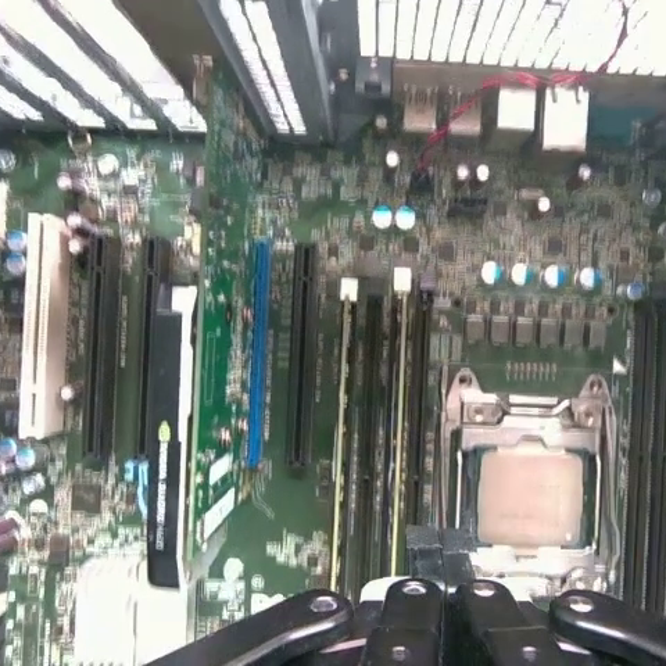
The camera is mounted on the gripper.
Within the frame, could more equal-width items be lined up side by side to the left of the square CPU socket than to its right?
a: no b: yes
b
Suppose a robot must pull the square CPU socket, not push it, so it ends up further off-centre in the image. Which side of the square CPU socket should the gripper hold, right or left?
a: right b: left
a
